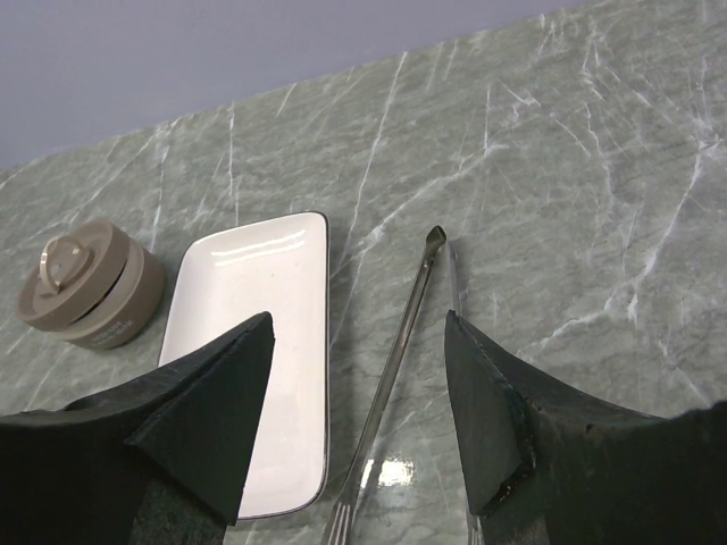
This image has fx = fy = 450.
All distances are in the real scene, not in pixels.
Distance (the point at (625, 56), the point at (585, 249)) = 23.4 centimetres.
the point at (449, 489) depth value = 29.2 centimetres.
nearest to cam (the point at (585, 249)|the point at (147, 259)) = The point at (585, 249).
